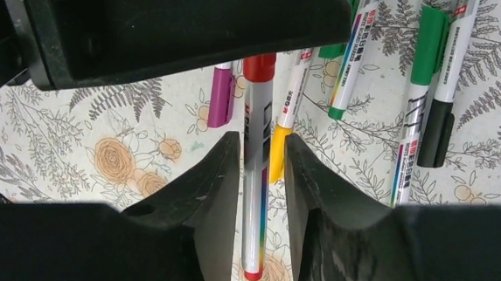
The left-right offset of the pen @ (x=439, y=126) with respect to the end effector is 0.097m to the right.
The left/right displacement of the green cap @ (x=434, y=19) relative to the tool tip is 0.090m to the right.
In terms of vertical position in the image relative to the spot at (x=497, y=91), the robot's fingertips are further down.
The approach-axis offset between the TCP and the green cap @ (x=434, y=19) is 0.075m.
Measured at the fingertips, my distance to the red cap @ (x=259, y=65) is 0.037m.
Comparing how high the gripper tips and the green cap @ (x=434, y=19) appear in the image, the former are lower.
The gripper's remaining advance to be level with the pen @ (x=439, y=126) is 0.038m.
